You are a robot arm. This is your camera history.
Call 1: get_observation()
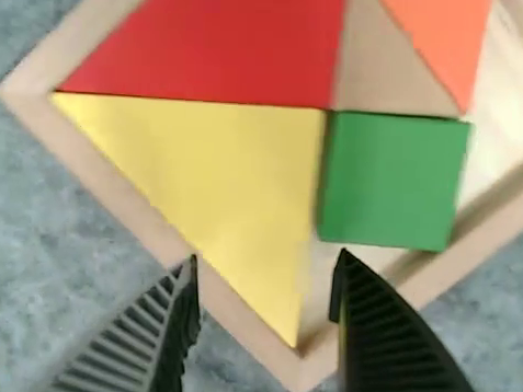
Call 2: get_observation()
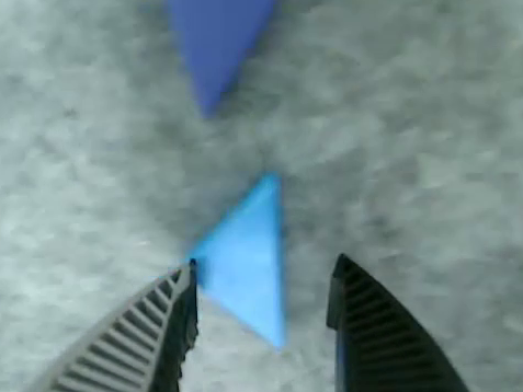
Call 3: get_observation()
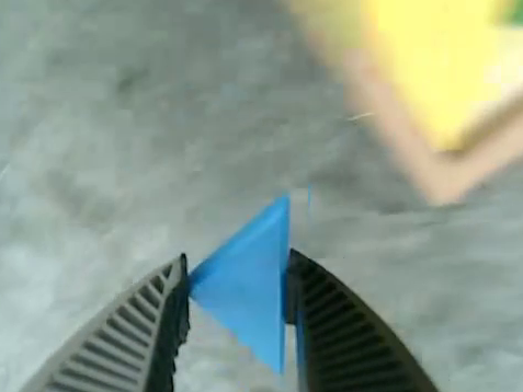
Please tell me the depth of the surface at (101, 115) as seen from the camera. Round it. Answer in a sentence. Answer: From the viewpoint of this photo, the surface at (101, 115) is 14 cm away.
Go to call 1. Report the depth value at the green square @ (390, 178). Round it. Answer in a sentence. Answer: The green square @ (390, 178) sits 13 cm from the camera.
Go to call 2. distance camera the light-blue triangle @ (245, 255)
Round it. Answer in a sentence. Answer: The scene depth at the light-blue triangle @ (245, 255) is 12 cm.
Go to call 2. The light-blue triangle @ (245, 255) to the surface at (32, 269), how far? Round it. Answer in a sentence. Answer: The distance of the light-blue triangle @ (245, 255) from the surface at (32, 269) is about 6 cm.
